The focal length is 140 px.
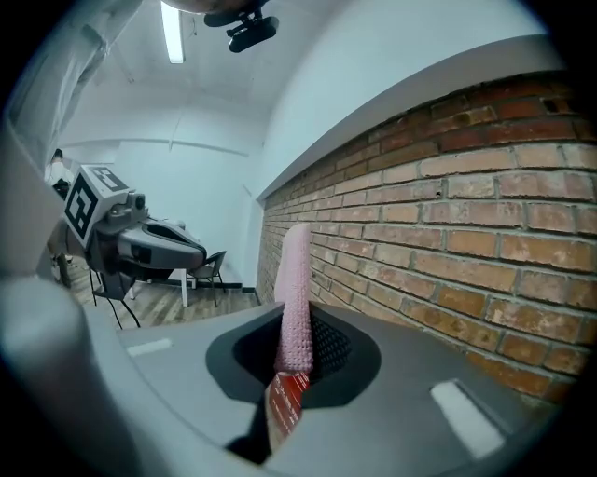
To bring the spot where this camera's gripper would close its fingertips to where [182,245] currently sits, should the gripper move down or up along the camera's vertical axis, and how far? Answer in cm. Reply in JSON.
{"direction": "up", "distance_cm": 3.9}

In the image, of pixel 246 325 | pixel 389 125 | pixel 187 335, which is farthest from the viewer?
pixel 389 125

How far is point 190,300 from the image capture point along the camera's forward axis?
149.2 cm

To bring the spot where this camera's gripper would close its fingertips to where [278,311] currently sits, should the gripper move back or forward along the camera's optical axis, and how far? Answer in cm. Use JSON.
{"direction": "back", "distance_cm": 2.0}

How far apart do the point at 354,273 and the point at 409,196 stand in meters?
0.301

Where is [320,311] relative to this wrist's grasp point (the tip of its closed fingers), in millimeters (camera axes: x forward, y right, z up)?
(-24, 22, 4)

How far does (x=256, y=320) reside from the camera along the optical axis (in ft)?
0.242

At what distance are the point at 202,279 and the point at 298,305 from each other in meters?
2.417

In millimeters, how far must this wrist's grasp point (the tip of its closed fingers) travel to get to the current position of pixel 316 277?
587

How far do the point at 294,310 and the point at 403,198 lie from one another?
1.346 ft

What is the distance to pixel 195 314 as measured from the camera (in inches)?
49.73

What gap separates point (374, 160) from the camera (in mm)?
419

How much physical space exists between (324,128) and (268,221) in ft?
4.448

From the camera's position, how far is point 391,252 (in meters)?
0.351

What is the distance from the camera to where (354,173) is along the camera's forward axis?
1.664 ft

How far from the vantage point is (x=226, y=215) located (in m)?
1.957

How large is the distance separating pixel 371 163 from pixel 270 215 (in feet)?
4.462

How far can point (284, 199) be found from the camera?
122.5cm

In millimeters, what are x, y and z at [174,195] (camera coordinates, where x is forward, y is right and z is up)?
(1624, -1764, 568)

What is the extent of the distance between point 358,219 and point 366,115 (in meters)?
0.340

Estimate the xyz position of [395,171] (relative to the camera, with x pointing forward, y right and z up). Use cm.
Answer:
(34.9, 29.3, 18.6)

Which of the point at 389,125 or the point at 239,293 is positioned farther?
the point at 239,293

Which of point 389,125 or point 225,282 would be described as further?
point 225,282

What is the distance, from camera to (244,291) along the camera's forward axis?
204.6 centimetres

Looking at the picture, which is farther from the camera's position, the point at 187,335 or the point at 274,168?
the point at 274,168

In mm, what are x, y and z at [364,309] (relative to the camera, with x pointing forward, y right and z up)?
(399, 217, -244)

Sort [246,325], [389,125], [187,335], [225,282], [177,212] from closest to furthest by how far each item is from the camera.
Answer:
[187,335], [246,325], [389,125], [177,212], [225,282]
